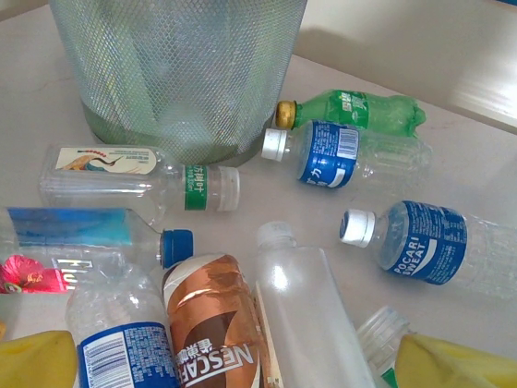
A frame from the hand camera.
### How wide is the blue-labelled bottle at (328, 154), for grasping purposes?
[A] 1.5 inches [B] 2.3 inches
B

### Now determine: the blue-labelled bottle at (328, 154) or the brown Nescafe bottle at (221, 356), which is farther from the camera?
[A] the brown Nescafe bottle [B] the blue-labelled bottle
B

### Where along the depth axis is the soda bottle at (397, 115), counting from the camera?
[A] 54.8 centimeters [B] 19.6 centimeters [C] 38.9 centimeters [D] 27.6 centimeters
C

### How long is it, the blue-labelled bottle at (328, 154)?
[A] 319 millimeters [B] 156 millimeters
B

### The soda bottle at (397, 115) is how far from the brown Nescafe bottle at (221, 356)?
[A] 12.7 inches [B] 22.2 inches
A

